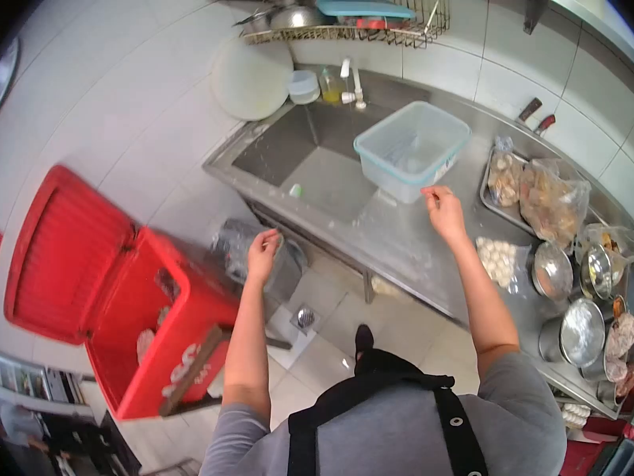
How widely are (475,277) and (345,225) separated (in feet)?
1.355

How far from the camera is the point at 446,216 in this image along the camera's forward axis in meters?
0.400

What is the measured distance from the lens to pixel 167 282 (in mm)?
907

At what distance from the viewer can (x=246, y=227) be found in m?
1.305

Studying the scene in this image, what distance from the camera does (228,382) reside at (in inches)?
13.09

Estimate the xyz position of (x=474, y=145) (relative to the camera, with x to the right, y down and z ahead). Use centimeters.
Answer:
(72.0, -43.7, 89.5)

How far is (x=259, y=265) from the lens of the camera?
504mm

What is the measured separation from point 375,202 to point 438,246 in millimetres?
226

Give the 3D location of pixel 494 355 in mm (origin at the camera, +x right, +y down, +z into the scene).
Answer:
(269, 176, 265)

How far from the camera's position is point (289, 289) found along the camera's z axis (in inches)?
57.27

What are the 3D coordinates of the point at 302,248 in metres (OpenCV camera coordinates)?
(-0.087, 0.060, 1.457)

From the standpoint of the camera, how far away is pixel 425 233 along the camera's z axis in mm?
650

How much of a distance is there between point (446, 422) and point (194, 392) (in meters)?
0.869

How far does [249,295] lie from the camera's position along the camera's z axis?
465 mm

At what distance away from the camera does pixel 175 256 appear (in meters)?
0.703

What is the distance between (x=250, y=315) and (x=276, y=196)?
0.470 meters

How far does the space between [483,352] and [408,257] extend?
0.343 meters
